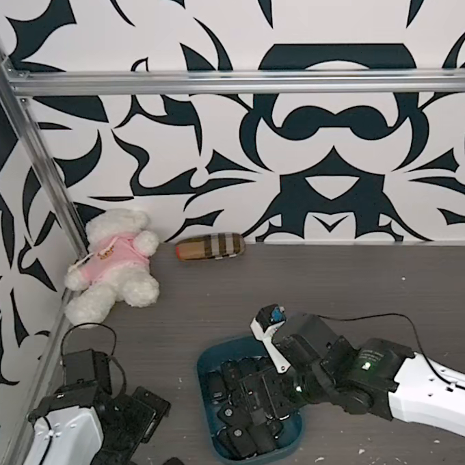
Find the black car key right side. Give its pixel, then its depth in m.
(281, 406), 0.697 m
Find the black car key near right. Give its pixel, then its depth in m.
(237, 421), 0.926 m
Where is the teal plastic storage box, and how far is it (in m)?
(215, 352), 0.967 m
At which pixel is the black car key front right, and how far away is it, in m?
(264, 435), 0.901 m
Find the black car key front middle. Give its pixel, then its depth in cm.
(217, 387), 96.2 cm
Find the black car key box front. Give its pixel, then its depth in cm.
(232, 442), 89.1 cm
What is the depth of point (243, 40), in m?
0.897
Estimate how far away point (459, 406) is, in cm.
52.7
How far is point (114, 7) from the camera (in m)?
0.852
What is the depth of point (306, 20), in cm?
87.9
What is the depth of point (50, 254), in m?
1.108
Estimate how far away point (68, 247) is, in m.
1.220
